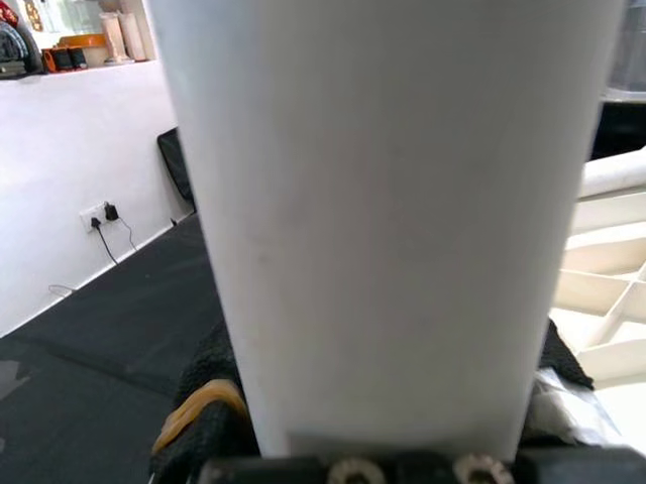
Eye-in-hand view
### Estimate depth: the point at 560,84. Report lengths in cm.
Around 4.4 cm.

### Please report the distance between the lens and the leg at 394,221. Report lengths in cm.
The leg at 394,221 sits about 4.7 cm away.

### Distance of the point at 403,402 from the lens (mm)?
About 60 mm.

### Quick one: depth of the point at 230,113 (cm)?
The depth is 4.7 cm.

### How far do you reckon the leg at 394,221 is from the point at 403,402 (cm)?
3.0 cm

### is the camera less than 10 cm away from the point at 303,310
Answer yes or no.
Yes

